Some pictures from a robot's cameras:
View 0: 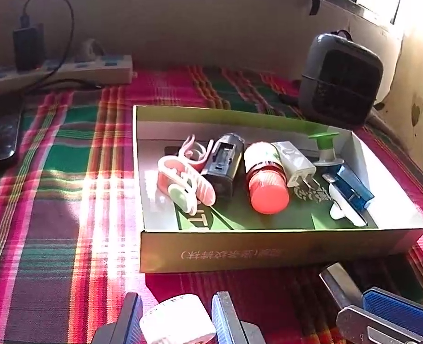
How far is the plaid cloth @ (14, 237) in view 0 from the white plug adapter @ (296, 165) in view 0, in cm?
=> 22.1 centimeters
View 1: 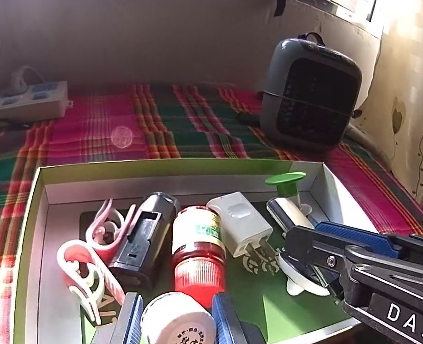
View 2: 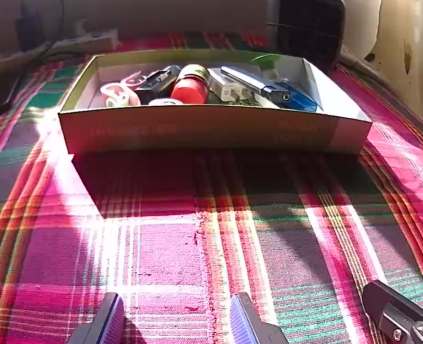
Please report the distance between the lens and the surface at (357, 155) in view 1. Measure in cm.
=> 39.7 centimeters
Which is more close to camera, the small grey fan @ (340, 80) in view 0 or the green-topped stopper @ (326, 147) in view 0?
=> the green-topped stopper
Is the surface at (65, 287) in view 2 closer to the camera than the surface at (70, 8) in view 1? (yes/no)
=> yes
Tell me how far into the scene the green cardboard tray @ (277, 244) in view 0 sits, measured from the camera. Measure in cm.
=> 15.2 centimeters
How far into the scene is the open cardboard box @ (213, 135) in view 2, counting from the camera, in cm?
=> 19.9 centimeters
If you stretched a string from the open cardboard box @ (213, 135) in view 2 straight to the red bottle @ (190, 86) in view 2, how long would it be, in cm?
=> 5.1 centimeters
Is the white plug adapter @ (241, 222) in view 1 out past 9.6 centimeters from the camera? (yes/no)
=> yes
